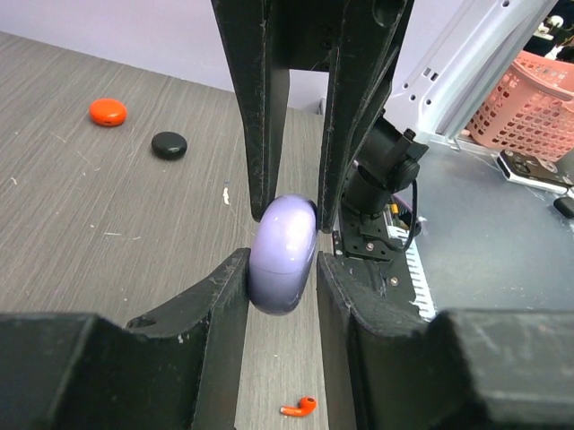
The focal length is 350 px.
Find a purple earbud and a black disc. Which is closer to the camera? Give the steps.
Purple earbud: pixel (285, 237), depth ~ 12.0 cm
Black disc: pixel (168, 143), depth ~ 49.3 cm
Depths: 12.0 < 49.3
Closer to the camera: purple earbud
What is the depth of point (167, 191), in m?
0.458
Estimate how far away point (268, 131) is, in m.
0.124
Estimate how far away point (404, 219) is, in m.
0.549
